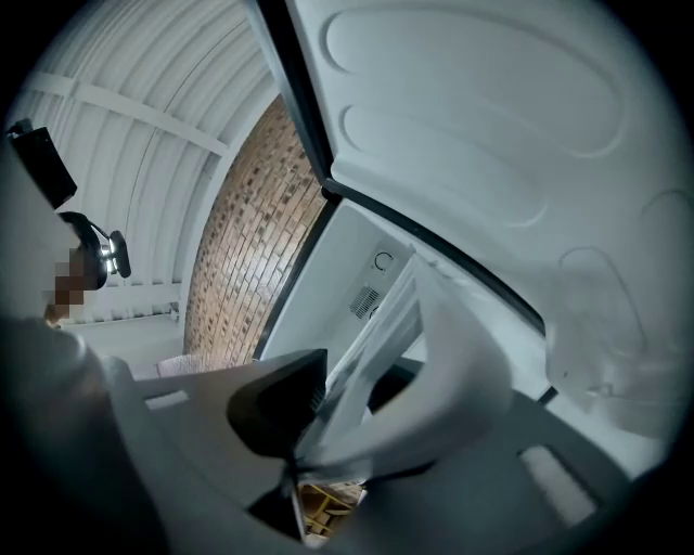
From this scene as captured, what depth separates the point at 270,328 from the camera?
29.0 cm

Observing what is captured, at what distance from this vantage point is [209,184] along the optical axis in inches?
40.26

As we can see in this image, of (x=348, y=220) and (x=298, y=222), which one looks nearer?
(x=348, y=220)

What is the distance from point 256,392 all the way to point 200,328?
1682 mm

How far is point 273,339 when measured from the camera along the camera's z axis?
29.6 centimetres

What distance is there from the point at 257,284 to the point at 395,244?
71.5 cm

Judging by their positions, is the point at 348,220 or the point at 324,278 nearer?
the point at 348,220

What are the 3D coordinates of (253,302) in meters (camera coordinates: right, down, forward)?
(-0.512, 0.158, 0.797)

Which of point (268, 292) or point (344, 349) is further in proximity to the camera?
point (268, 292)

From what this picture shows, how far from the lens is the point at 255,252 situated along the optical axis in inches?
30.94

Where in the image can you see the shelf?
[373, 324]

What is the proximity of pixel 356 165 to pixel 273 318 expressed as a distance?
279mm

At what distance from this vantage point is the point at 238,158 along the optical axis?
0.881 meters

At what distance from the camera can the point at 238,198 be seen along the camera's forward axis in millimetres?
852

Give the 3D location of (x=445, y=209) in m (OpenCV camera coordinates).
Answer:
(0.067, -0.045, 0.101)

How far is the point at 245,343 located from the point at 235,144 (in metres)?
1.424

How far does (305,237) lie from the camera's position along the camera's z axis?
672 mm

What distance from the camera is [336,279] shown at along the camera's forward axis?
1.160ft
